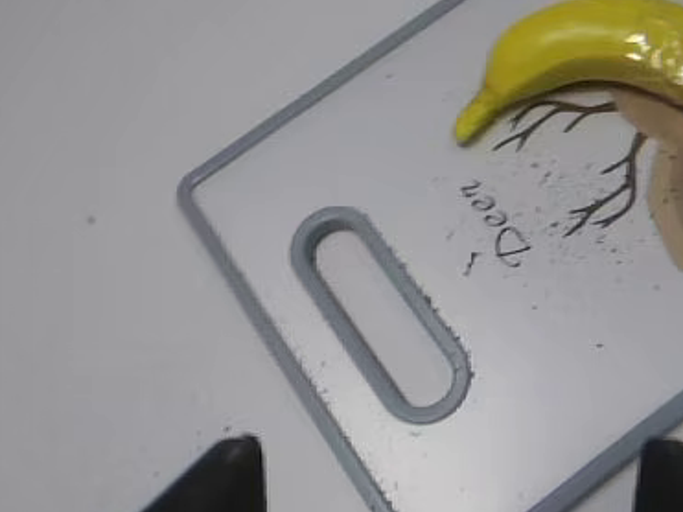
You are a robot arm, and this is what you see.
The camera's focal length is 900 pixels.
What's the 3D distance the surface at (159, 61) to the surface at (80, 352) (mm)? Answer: Around 153 mm.
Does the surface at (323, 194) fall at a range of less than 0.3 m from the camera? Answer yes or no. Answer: No.
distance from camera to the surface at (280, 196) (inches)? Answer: Around 16.8 in.
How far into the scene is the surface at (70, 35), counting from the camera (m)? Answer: Around 0.496 m.
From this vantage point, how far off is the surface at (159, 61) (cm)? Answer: Around 47.6 cm.
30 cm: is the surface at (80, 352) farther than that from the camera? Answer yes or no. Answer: Yes.
